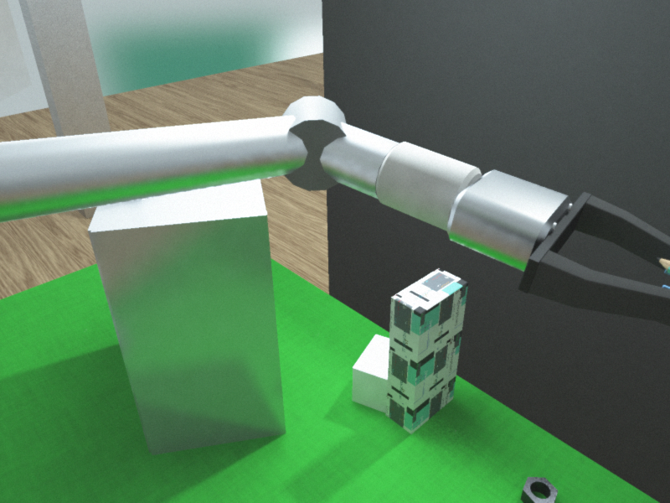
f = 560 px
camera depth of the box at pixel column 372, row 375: 687 mm
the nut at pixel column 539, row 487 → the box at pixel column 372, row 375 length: 221 mm
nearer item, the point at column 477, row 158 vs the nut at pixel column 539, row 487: the nut at pixel column 539, row 487
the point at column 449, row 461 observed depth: 645 mm
